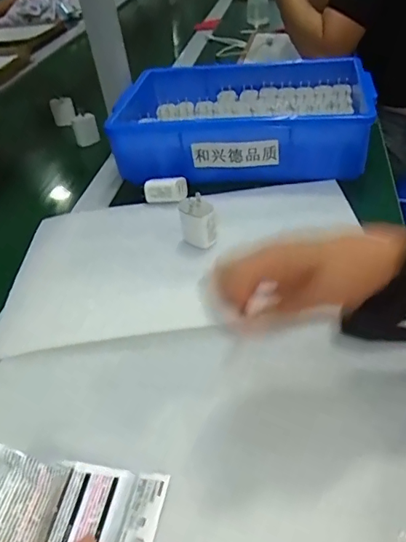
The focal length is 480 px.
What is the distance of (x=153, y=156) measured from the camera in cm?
67.7

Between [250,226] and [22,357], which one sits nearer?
[22,357]

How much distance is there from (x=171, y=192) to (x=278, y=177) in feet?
0.503

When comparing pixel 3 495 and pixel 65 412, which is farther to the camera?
pixel 65 412

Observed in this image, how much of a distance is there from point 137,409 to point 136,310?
4.84 inches

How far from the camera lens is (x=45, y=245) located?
61.4cm

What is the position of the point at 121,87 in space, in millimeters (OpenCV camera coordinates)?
(-131, -295, 779)

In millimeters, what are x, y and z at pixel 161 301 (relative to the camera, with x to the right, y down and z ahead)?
(-43, 32, 510)

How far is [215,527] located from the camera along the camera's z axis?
0.336 metres

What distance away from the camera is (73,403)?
421 millimetres

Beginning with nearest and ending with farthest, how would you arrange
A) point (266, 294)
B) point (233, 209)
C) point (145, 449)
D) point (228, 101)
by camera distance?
1. point (266, 294)
2. point (145, 449)
3. point (233, 209)
4. point (228, 101)

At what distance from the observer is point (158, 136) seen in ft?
2.184

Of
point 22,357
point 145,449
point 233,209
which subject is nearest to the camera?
point 145,449

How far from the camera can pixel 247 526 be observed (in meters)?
0.335

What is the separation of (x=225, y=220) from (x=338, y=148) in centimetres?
18.0

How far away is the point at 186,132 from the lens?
0.660 meters

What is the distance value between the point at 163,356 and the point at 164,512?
0.430 feet

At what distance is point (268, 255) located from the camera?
33.5 cm

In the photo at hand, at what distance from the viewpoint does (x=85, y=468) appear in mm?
374

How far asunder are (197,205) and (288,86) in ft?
1.125

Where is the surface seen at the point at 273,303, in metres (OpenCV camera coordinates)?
(0.047, 0.021, 0.319)

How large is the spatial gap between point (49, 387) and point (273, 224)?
1.116ft

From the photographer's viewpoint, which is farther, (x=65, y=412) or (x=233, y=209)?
(x=233, y=209)
